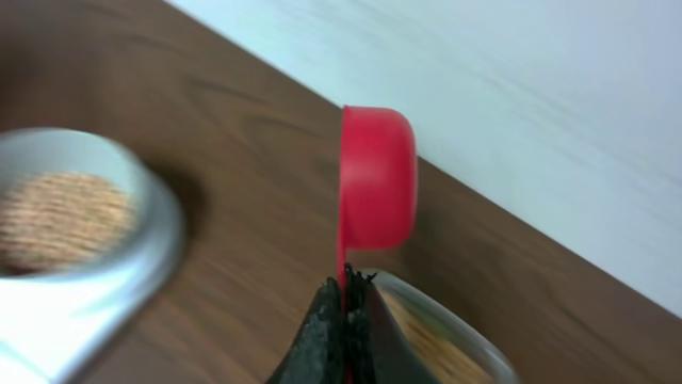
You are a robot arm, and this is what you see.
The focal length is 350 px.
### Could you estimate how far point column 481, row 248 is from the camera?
About 41.7cm

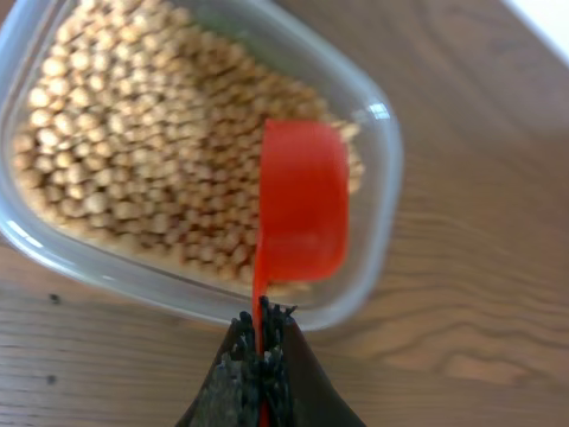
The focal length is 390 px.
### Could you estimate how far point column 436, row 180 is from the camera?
About 32.2cm

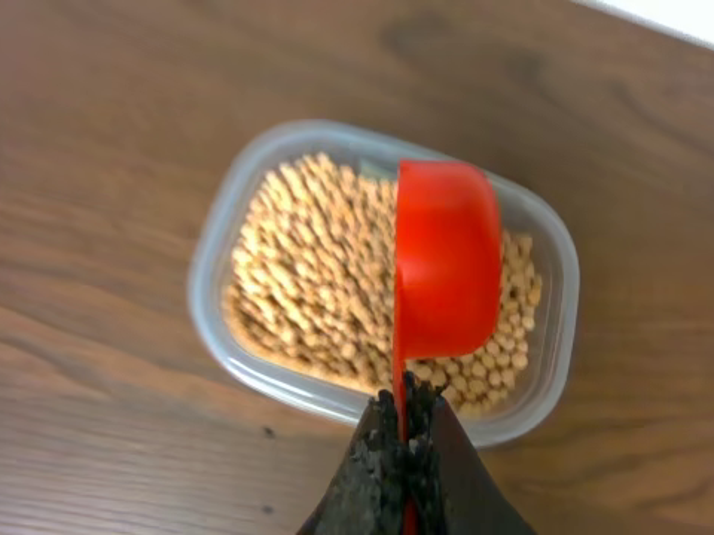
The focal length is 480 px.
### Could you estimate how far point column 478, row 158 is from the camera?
About 30.8cm

